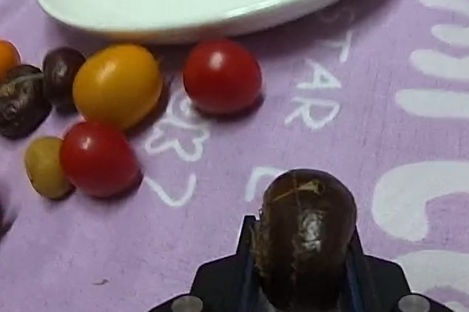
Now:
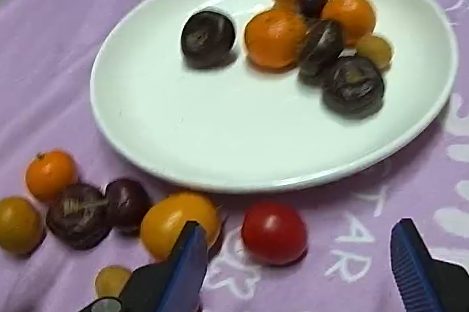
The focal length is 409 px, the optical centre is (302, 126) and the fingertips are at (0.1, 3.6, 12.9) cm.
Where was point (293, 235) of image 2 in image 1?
[244, 74]
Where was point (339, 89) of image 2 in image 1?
out of view
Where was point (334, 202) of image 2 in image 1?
[294, 50]
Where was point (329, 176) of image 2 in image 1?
[280, 3]
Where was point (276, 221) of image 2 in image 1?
[224, 58]
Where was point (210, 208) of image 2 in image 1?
[150, 60]
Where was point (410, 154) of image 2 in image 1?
[376, 1]
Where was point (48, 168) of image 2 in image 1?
out of view
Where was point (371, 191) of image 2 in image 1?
[335, 38]
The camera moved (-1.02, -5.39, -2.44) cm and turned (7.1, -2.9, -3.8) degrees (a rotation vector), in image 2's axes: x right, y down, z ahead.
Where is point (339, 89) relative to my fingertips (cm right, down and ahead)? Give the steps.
In image 1: out of view, so can't triangulate
Estimated depth ≈ 24.8 cm
Right of the camera = (x − centre x) × depth ÷ focal length = (339 − 302) × 24.8 ÷ 409 = 2.2 cm
Down from the camera = (y − centre y) × depth ÷ focal length = (89 − 126) × 24.8 ÷ 409 = -2.2 cm
From the fingertips = (right, down, depth) − fingertips = (2.2, -2.2, 24.8) − (0.1, 3.6, 12.9) = (2.1, -5.8, 11.9) cm
If I closed now, would that point be between the fingertips? no
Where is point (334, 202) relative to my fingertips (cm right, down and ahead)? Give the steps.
In image 1: (294, 50)
Lens distortion: small
Corrected for the turn = (294, 50) rotated by (-7.1, 2.9, 3.8) degrees = (318, 102)
Shift in y = 102 − 202 = -100 px
Pixels from centre = 102 − 126 = -24 px
Depth = (focal length × move down − pixels from centre × move ahead) ÷ shift = (409 × (-5.39) − (-24) × (-2.44)) ÷ (-100) = (-2204.51 − 58.56) ÷ (-100) = -2263.07 ÷ (-100) = 22.6 cm
Right of the camera = (x − centre x) × depth ÷ focal length = (334 − 302) × 22.6 ÷ 409 = 1.8 cm
Down from the camera = (y − centre y) × depth ÷ focal length = (202 − 126) × 22.6 ÷ 409 = 4.2 cm
From the fingertips = (right, down, depth) − fingertips = (1.8, 4.2, 22.6) − (0.1, 3.6, 12.9) = (1.7, 0.6, 9.7) cm
If I closed now, would that point be between the fingertips? no
